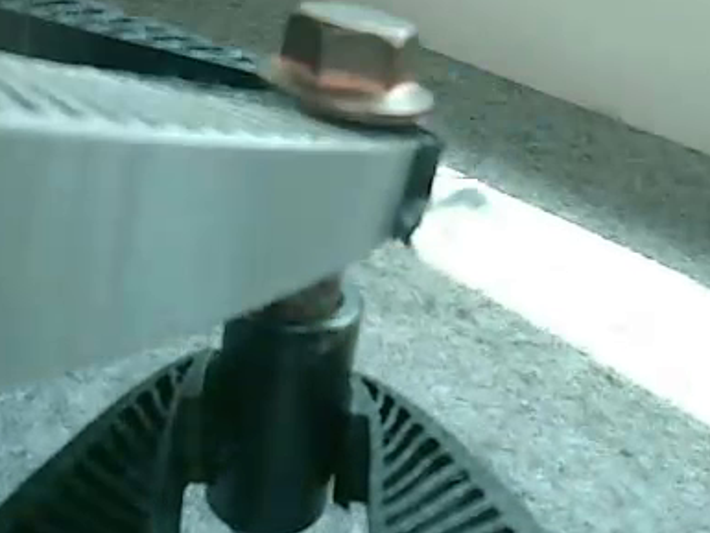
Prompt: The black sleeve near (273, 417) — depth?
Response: Around 10.8 centimetres.

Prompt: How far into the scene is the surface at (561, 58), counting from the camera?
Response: I'd say 49.5 centimetres.

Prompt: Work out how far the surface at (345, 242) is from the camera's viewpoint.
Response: Roughly 8.3 centimetres from the viewpoint.

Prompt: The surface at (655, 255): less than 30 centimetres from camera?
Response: No.

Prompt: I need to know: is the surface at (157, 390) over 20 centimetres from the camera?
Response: No.

